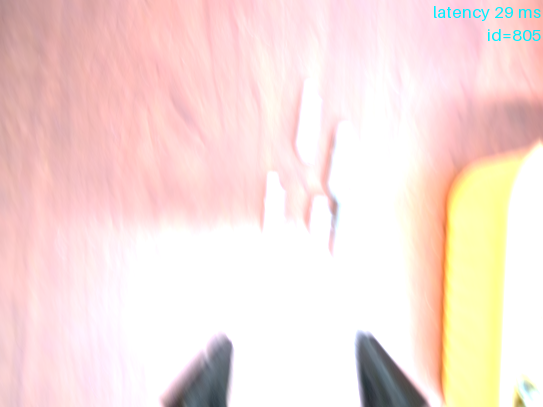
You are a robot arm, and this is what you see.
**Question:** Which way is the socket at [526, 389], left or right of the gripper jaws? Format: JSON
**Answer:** {"value": "right"}

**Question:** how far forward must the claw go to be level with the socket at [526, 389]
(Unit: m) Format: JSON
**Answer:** {"value_m": 0.053}

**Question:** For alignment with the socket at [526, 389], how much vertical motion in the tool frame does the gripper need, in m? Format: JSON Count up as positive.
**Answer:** {"up_m": -0.149}

